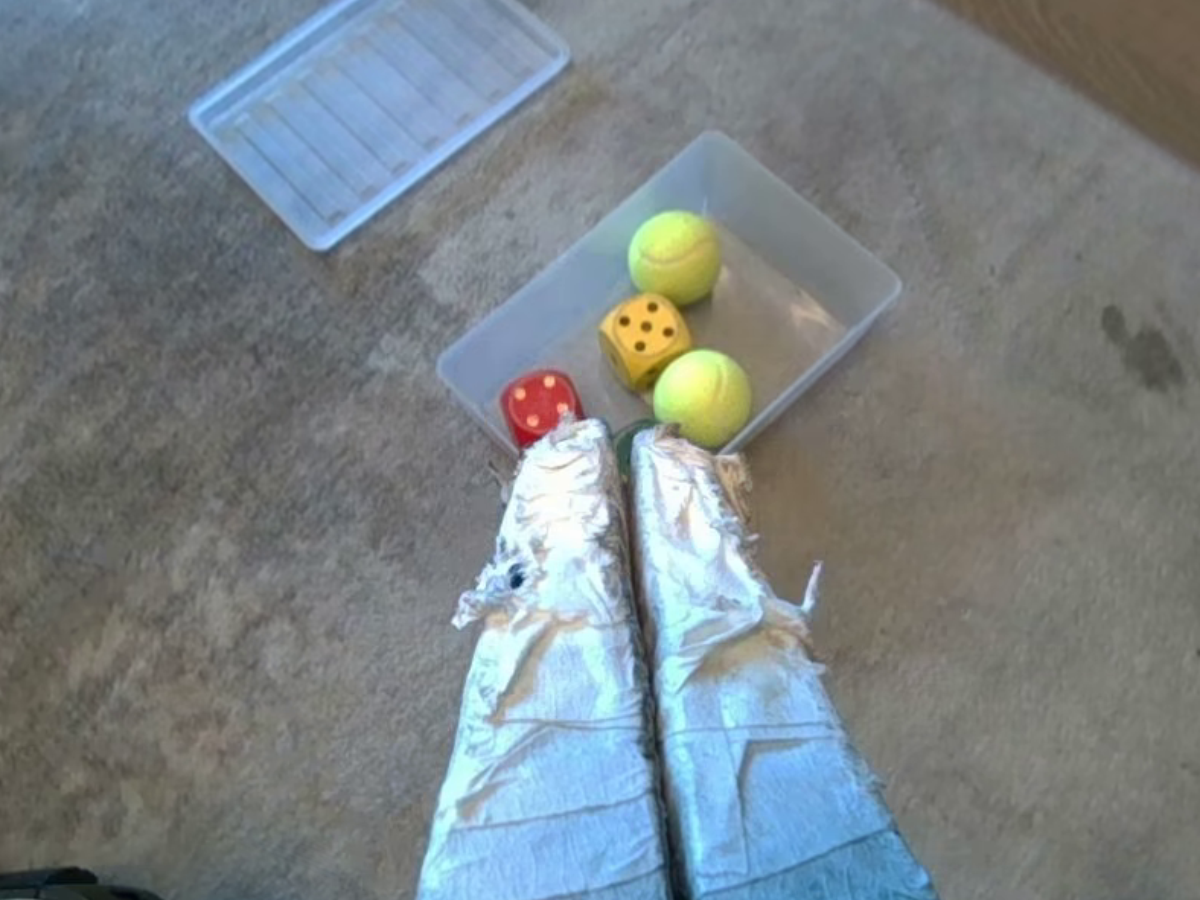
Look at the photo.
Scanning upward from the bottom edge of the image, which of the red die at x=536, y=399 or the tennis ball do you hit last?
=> the tennis ball
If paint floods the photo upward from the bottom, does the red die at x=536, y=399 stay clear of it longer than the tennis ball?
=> no
